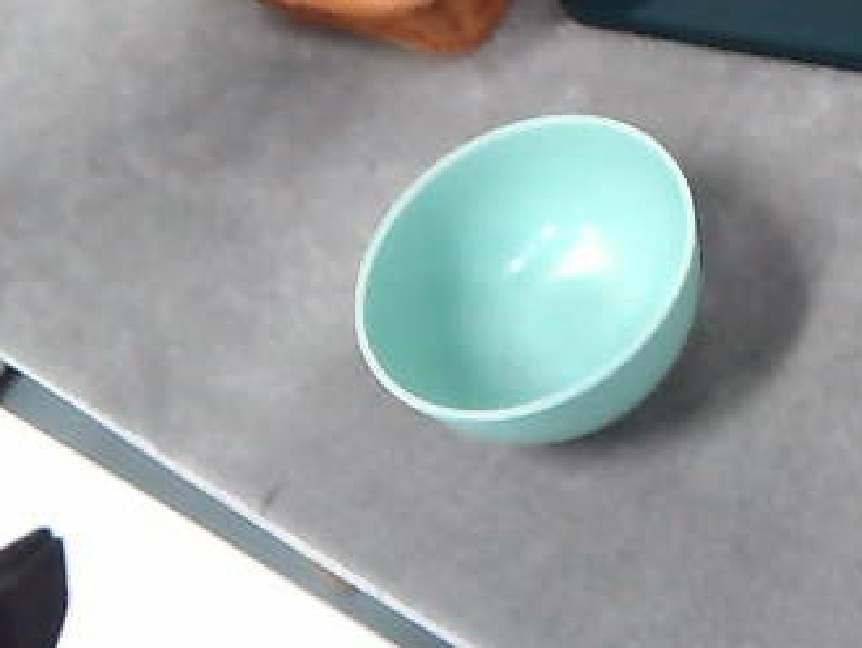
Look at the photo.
Tell me how far the end effector's fingertips are from the bowl at (534, 273). Use cm.
31.7 centimetres
